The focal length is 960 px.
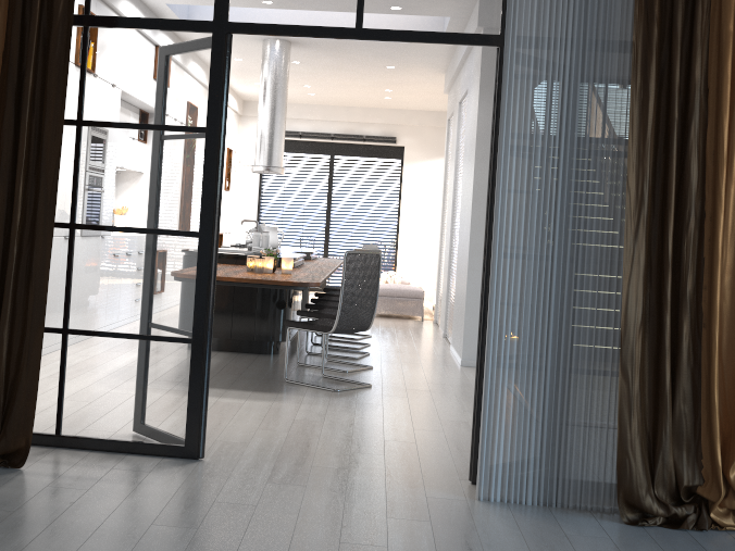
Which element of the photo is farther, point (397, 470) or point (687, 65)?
point (397, 470)

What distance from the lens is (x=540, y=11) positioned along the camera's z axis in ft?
14.3

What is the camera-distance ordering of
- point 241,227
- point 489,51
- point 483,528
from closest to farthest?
point 483,528 < point 489,51 < point 241,227

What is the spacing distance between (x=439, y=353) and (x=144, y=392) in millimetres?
5278

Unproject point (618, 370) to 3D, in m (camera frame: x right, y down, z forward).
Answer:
(1.11, 0.42, 4.43)

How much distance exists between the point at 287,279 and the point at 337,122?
10.8 meters

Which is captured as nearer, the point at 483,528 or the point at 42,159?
the point at 483,528

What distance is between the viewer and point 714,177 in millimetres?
4325

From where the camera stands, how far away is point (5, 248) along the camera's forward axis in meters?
4.37

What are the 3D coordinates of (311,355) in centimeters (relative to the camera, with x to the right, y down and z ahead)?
(-51, 73, 878)

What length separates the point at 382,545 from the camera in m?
3.70

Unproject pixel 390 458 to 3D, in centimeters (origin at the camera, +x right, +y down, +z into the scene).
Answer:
(12, 95, 511)

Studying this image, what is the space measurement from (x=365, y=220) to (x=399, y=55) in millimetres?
5810

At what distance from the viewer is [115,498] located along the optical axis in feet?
13.1

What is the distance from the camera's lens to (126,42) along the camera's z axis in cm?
464

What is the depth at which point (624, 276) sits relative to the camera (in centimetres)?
424

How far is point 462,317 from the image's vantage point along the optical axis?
9052mm

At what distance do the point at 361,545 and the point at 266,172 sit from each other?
7.98m

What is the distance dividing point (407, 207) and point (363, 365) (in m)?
9.08

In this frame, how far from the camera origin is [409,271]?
1723 centimetres

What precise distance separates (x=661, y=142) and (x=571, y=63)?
527mm

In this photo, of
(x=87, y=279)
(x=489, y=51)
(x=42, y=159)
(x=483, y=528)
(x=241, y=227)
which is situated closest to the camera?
(x=483, y=528)

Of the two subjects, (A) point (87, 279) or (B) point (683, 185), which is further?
(A) point (87, 279)
